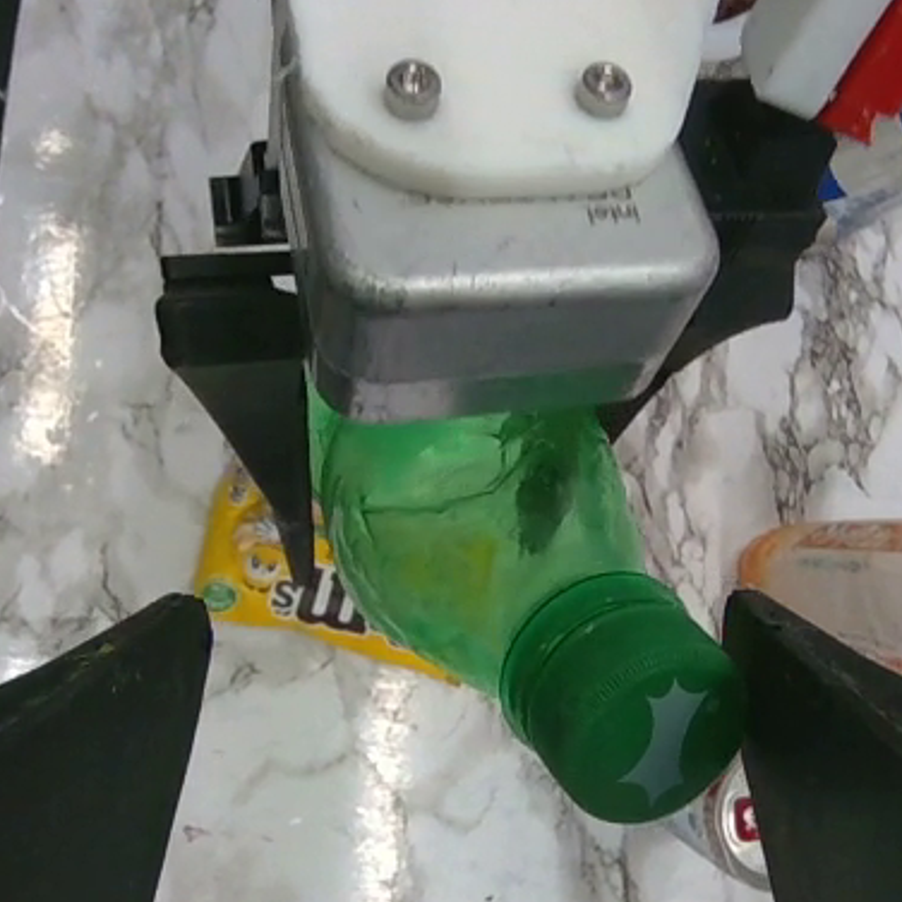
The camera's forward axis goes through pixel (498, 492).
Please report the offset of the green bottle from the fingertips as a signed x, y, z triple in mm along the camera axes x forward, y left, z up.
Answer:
(2, -4, 13)
